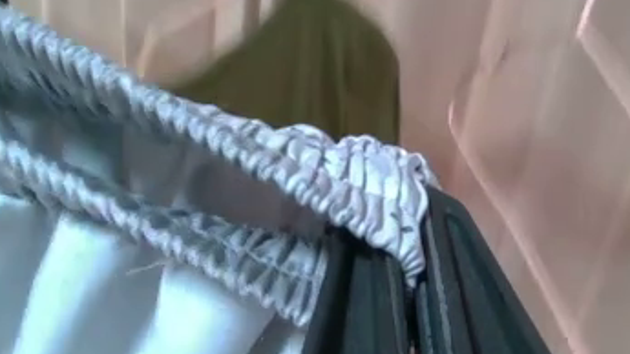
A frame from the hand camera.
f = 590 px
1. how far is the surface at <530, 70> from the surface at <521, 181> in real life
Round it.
11 cm
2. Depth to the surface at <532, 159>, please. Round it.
56 cm
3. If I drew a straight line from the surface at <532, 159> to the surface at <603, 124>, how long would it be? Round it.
7 cm
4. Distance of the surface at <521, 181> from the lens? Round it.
57 cm
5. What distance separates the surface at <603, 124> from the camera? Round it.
52 cm
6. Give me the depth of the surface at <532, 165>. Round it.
56 cm
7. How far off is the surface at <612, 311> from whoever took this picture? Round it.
58 cm
